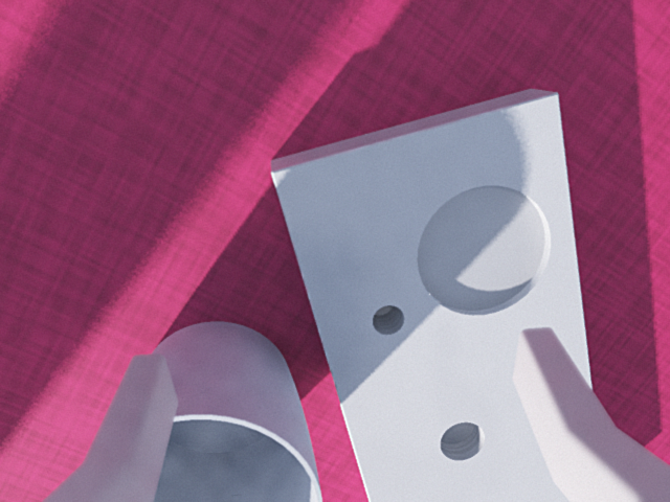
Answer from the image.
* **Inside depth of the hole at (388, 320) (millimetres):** 15
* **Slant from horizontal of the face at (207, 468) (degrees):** 82
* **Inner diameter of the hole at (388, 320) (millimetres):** 10
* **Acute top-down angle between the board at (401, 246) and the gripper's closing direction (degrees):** 79
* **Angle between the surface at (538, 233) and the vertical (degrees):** 88
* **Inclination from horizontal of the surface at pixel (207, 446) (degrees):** 0
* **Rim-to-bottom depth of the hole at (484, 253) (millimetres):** 4
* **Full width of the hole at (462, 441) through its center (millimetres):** 16
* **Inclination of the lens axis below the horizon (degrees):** 70
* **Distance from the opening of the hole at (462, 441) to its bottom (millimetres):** 9
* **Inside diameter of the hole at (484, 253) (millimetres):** 43
